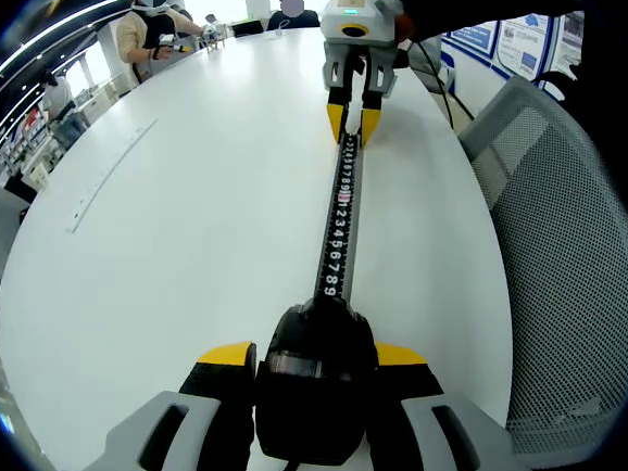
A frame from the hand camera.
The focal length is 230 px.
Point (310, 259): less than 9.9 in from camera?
Yes
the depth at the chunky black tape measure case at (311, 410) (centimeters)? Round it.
Roughly 6 cm from the viewpoint.
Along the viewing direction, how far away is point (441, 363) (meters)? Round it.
0.14 m, roughly.
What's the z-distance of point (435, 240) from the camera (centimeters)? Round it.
I'd estimate 20 cm.
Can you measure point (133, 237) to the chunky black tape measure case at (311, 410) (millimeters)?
Straight line: 264 mm.
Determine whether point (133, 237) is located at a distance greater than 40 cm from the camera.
No
